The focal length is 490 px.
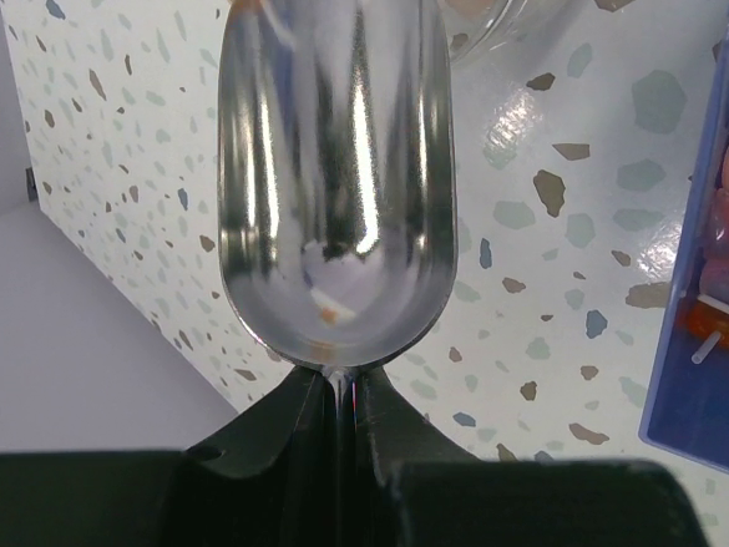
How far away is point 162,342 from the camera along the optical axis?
56.7cm

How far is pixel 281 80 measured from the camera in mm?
118

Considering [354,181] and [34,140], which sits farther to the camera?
[34,140]

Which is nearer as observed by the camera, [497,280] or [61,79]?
[497,280]

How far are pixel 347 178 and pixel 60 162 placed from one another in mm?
467

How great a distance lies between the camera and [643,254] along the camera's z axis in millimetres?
188

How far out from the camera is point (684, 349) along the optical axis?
0.154 meters

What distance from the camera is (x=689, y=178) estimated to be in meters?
0.165

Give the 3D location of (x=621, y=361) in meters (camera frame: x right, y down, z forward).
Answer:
(0.117, 0.040, 0.218)

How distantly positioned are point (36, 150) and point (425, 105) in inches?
20.18

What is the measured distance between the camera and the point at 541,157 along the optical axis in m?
0.192

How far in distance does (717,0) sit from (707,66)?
18 millimetres

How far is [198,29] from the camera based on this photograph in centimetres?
26.7

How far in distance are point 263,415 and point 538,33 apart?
0.159 meters

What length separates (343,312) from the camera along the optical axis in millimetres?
114

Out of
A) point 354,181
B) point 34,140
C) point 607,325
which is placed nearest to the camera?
point 354,181

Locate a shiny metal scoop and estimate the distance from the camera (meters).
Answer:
[332,155], 0.116 meters

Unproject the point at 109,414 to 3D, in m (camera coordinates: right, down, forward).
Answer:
(-0.269, 0.148, 0.512)
